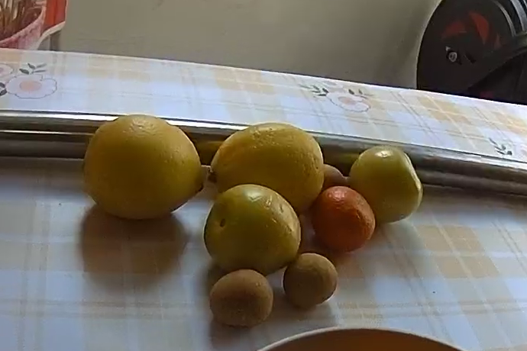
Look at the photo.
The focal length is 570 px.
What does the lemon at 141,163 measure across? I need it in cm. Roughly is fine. 6 cm.
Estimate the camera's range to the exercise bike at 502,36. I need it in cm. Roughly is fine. 112 cm.
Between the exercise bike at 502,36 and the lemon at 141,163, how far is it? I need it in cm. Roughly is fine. 116 cm.
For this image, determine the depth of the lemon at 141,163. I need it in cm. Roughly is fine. 27 cm.
